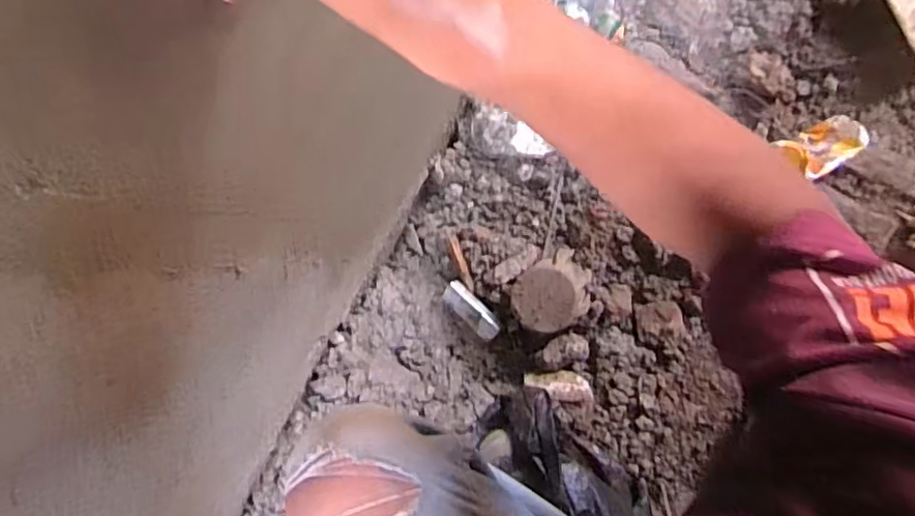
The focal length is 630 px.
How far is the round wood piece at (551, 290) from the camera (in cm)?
75.5
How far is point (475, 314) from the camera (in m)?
0.766
